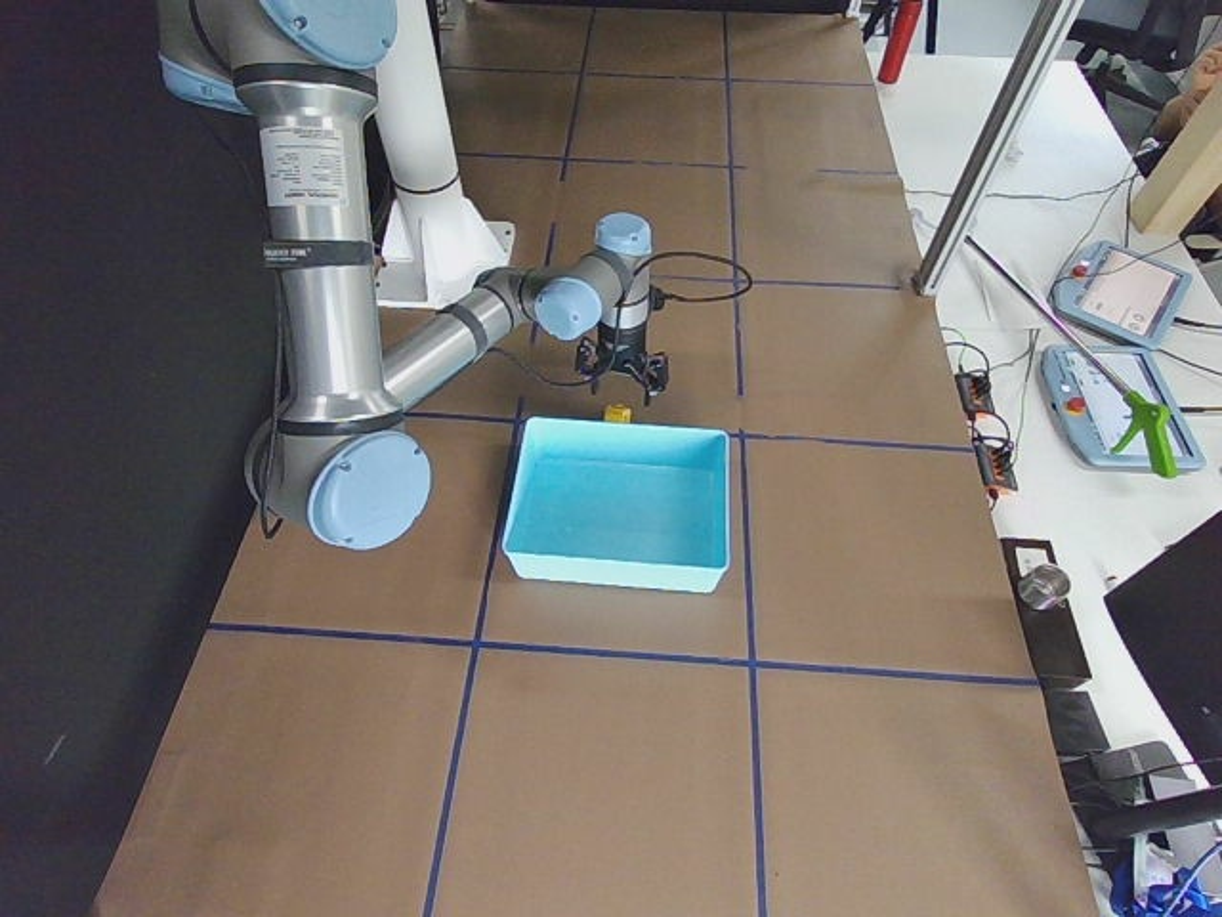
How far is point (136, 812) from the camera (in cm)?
90.0
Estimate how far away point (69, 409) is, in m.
0.845
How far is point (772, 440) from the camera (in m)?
1.230
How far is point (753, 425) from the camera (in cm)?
125.3
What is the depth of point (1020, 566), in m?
1.126
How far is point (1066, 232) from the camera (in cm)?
172.2
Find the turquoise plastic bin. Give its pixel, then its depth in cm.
(629, 505), 114.9 cm
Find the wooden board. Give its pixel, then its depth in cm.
(1173, 193), 164.4 cm
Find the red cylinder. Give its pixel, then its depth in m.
(902, 27), 2.004 m
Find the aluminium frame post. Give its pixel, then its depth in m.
(1043, 39), 1.028 m
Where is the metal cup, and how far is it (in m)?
(1043, 587), 1.085 m
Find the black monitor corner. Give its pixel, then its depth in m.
(1167, 616), 0.902 m
